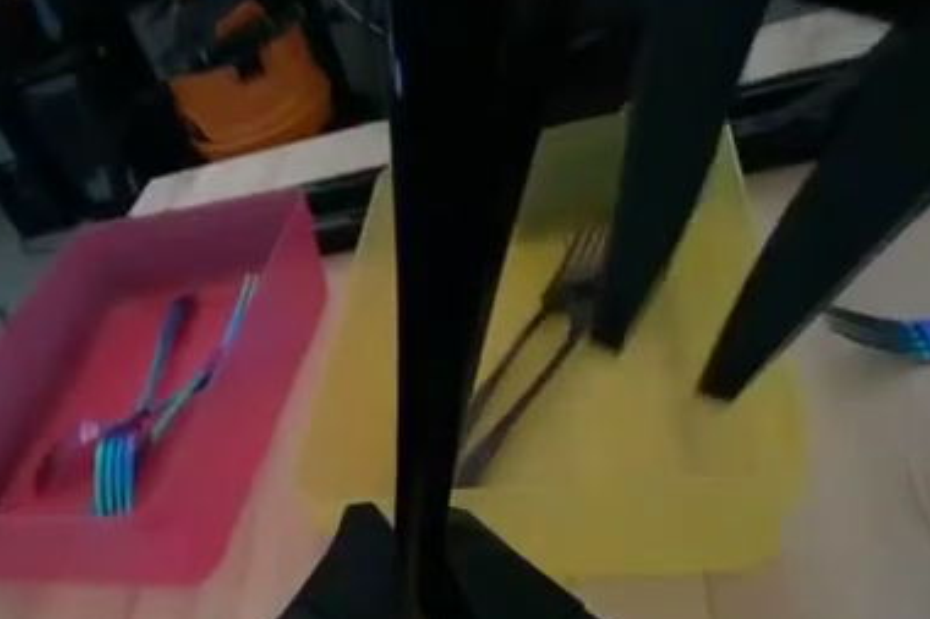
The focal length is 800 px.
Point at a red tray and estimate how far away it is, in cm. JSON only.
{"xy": [47, 392], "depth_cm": 51.4}
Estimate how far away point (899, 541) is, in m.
0.284
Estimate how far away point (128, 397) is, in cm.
50.3
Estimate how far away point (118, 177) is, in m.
2.577
